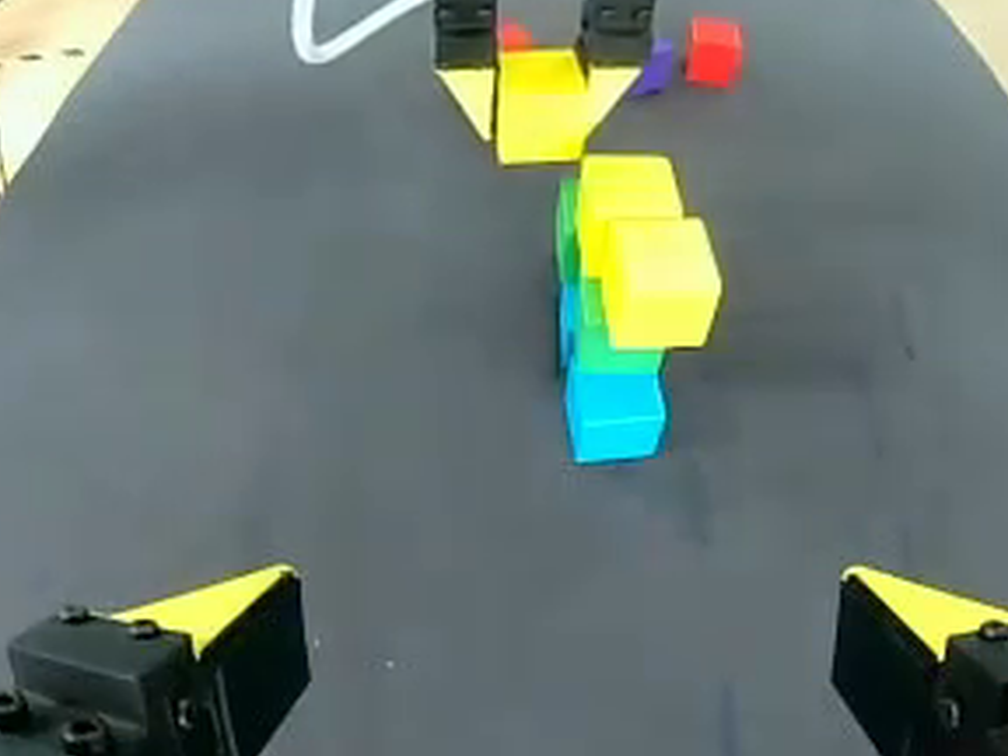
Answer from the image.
(1) Estimate the yellow cube at pixel (663, 278)'s real width, not how big it looks in the image.
Solution: 34mm
